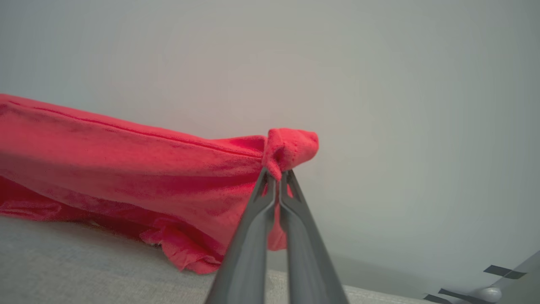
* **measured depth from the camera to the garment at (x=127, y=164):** 155 mm
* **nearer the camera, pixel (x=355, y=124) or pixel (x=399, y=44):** pixel (x=399, y=44)
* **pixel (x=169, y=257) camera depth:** 224 mm
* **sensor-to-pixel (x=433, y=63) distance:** 205 mm
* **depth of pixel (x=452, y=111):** 222 mm
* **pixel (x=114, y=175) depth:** 162 mm
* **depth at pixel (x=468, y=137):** 231 mm
